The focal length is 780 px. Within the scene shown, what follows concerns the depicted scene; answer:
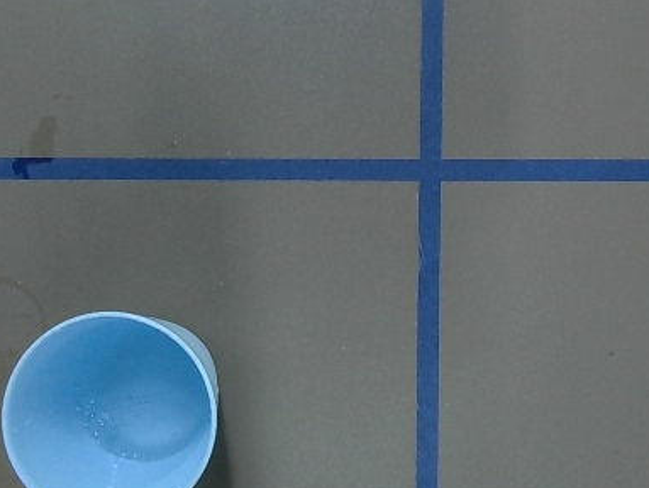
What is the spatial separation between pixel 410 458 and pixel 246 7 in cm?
22.2

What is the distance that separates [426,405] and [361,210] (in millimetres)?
95

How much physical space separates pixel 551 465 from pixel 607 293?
83mm

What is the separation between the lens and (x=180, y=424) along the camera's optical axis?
14.03 inches

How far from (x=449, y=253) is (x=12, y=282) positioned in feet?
0.669

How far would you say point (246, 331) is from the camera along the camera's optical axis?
36.1 cm

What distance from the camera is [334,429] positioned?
36.1 centimetres

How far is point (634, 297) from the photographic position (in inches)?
14.35

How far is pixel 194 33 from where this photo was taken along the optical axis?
14.26 inches

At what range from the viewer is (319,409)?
361mm

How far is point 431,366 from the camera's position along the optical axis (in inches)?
14.27

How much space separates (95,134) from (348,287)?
137 millimetres

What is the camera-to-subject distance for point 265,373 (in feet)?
1.185

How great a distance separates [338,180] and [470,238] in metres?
0.066

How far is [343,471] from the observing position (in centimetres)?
36.1

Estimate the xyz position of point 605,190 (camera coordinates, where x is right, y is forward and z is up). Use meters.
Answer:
(0.129, 0.365, 0.024)

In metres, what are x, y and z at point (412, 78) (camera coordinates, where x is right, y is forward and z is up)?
(0.041, 0.364, 0.076)

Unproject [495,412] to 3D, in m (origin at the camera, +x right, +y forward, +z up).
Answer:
(0.079, 0.363, -0.078)
